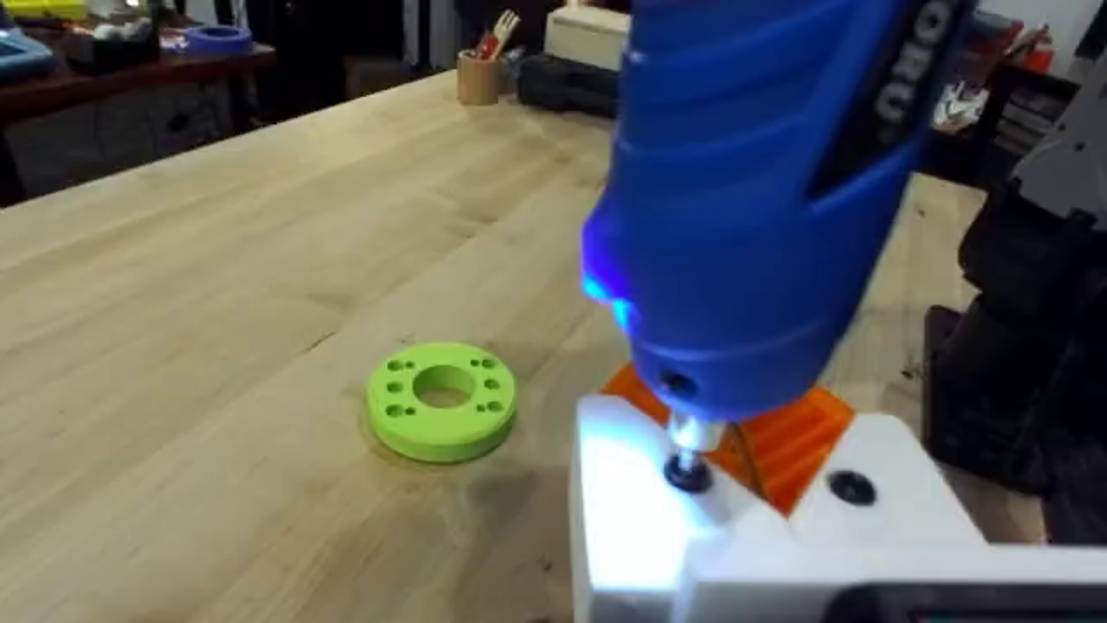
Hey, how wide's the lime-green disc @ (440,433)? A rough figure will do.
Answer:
Roughly 8 centimeters
